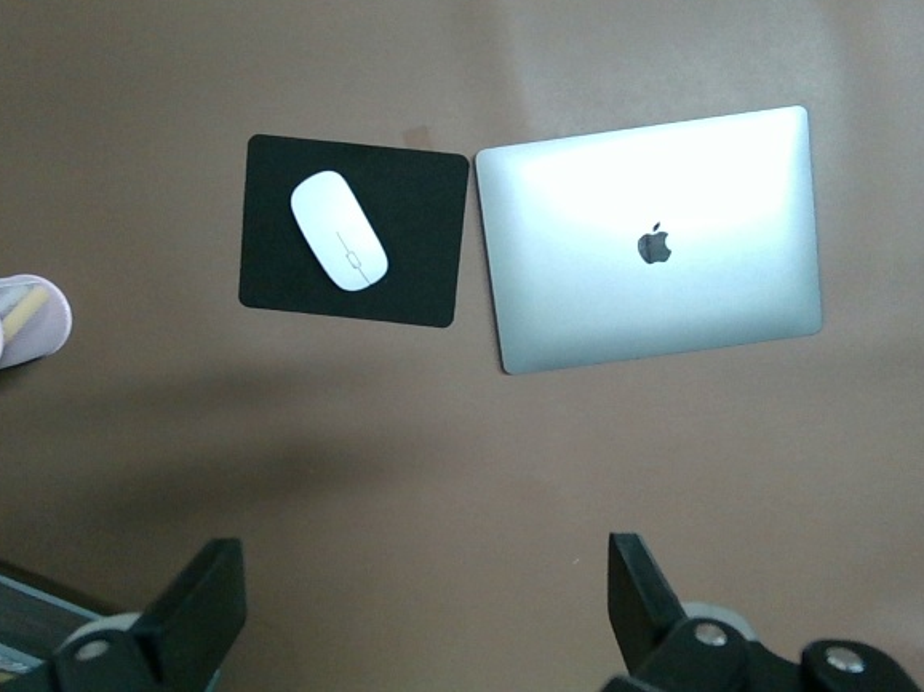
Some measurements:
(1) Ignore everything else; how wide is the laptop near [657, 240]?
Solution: Roughly 8.2 inches.
